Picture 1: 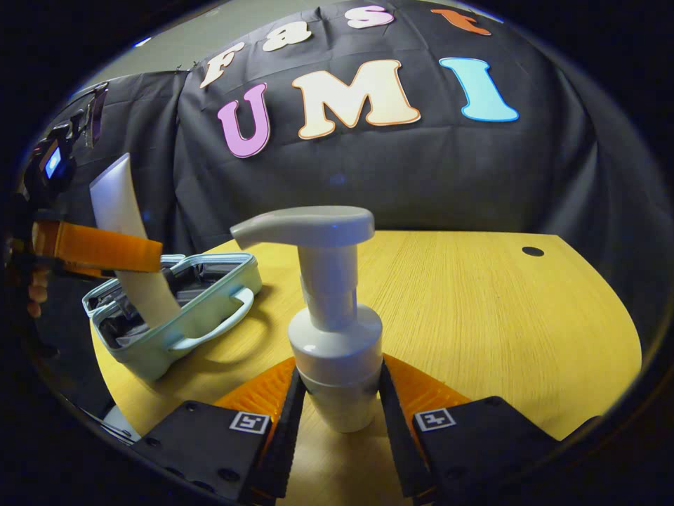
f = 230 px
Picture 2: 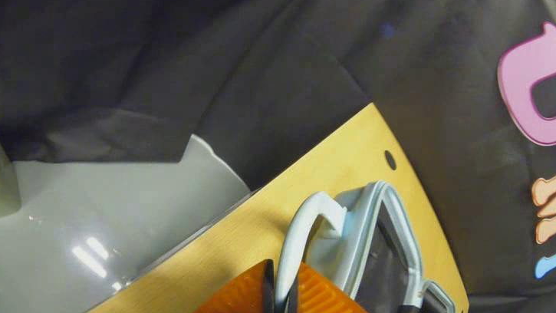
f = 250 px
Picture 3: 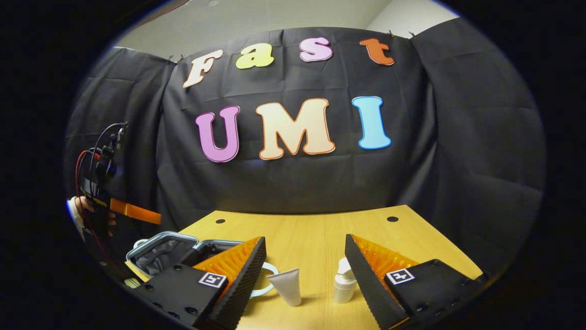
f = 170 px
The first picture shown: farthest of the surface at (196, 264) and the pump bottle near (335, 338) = the surface at (196, 264)
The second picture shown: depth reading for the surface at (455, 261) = 25.7 inches
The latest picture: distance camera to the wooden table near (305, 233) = 24.9 inches
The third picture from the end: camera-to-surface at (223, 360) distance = 9.4 inches
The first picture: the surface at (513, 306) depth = 9.5 inches
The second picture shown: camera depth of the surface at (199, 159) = 40.5 inches
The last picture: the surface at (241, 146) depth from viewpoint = 31.4 inches
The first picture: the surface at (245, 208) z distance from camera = 33.6 inches
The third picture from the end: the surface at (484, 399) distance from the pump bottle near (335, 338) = 3.0 inches
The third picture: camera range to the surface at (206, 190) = 34.0 inches
